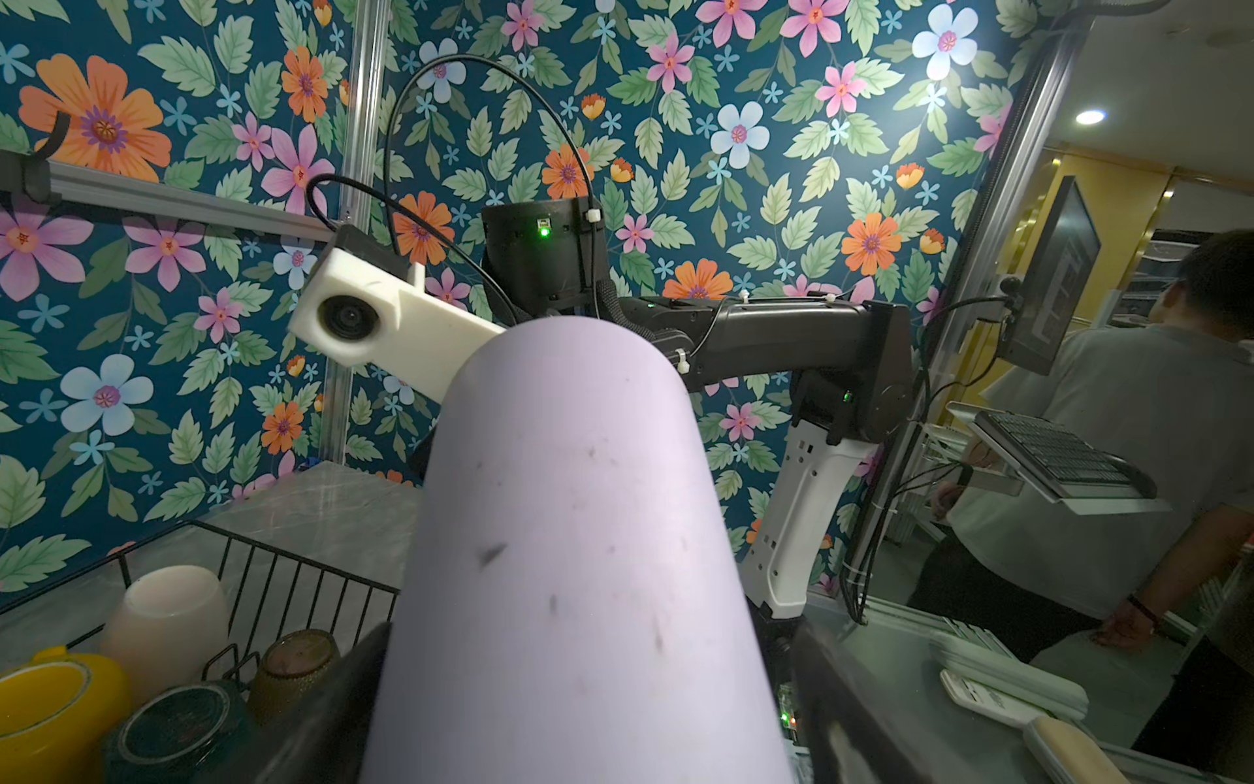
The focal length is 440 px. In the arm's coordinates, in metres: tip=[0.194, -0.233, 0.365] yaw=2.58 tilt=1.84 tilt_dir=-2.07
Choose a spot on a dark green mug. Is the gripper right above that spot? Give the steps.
Dark green mug: pixel (180, 737)
Going straight down, the gripper lands at: (598, 650)
Offset right in the image ≈ -0.202 m
Offset up in the image ≈ 0.127 m, after correcting for the viewing angle (in raw pixels, the point is below the landing spot)
Image right, in the arm's axes = (cos(yaw), sin(yaw)) = (cos(2.58), sin(2.58)) = (-0.846, 0.533)
Image up, in the arm's axes = (-sin(yaw), cos(yaw)) = (-0.533, -0.846)
Move = offset right × image right + offset up × image up = -0.202 × (-0.846, 0.533) + 0.127 × (-0.533, -0.846) = (0.103, -0.215) m
New position = tip + move = (0.194, -0.233) + (0.103, -0.215) = (0.297, -0.448) m
Length of the move = √(0.103² + (-0.215)²) = 0.238 m
Lined up (within 0.02 m)? 0.238 ≥ 0.02, so no
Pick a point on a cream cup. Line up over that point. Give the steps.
Cream cup: pixel (167, 615)
Going straight down, the gripper lands at: (598, 650)
Offset right in the image ≈ -0.285 m
Offset up in the image ≈ 0.209 m
Image right, in the arm's axes = (cos(yaw), sin(yaw)) = (cos(2.58), sin(2.58)) = (-0.846, 0.533)
Image up, in the arm's axes = (-sin(yaw), cos(yaw)) = (-0.533, -0.846)
Move = offset right × image right + offset up × image up = -0.285 × (-0.846, 0.533) + 0.209 × (-0.533, -0.846) = (0.130, -0.329) m
New position = tip + move = (0.194, -0.233) + (0.130, -0.329) = (0.324, -0.562) m
Length of the move = √(0.130² + (-0.329)²) = 0.354 m
Already lined up (within 0.02 m)? 0.354 ≥ 0.02, so no
